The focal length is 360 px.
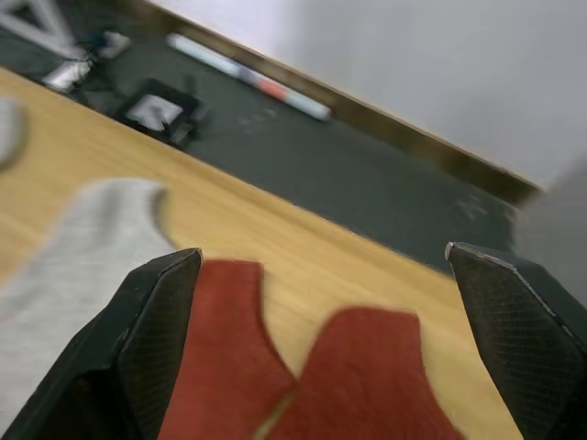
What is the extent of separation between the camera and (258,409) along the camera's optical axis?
0.177m

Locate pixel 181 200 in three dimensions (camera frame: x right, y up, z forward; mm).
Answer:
(-76, 12, 241)

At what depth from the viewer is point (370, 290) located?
0.705ft

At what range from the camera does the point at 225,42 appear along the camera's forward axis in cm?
115.2

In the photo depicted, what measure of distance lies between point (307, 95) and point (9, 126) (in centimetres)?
98.3

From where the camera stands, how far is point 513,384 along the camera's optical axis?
2.93 inches

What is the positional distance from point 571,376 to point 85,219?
243mm

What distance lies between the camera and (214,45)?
1.185 metres

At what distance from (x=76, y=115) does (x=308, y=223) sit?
200 millimetres

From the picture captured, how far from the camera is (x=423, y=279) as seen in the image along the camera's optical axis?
217 mm

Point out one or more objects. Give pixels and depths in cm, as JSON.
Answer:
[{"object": "rust red socks", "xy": [353, 368], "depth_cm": 18.7}]

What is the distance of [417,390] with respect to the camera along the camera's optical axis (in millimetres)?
180

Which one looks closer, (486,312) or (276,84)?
(486,312)

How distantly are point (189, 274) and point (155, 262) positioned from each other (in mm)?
12

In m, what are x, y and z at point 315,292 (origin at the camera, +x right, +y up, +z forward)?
(0.013, -0.045, 0.213)

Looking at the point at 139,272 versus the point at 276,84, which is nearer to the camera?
the point at 139,272

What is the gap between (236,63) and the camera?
3.896 feet

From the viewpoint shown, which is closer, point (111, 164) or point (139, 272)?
point (139, 272)
